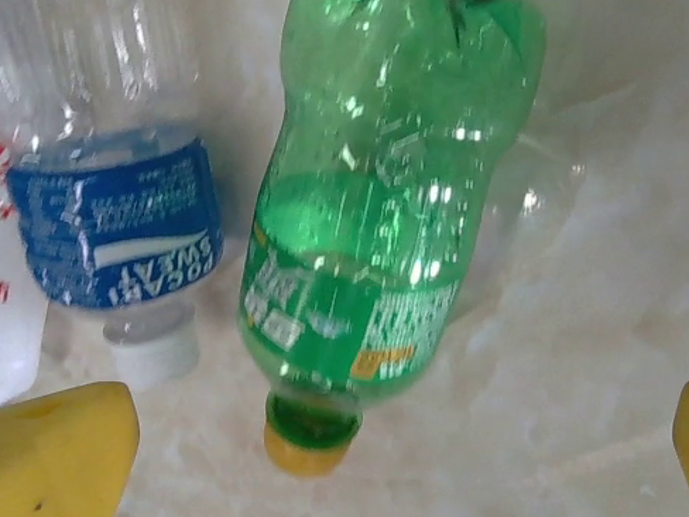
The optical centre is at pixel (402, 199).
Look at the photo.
Starting at the gripper's fingertips, how far do you go along each camera axis (x right, y down, z forward) to get to the blue label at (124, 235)? Answer in centimeters as x, y, z.
Answer: (-8.7, -2.4, 7.8)
What is the position of the green-labelled bottle in centimeters, measured from the camera along the axes x right, y down, z forward?
Answer: (0.1, -2.6, 11.2)
